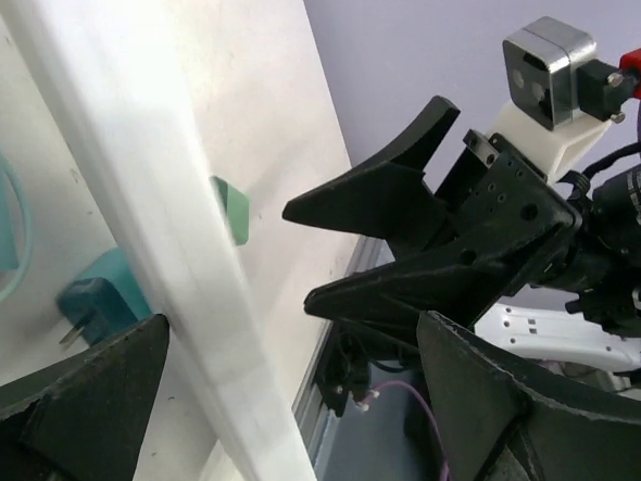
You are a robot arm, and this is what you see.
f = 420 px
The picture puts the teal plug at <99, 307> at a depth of 19.8 cm.
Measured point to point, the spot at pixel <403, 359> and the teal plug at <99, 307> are 35.6 cm apart.
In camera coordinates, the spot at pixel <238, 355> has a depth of 15.7 cm.
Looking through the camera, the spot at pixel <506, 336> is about 44.6 cm away.
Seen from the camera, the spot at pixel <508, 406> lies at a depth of 8.0 cm.
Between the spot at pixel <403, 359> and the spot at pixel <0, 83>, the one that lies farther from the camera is the spot at pixel <403, 359>.
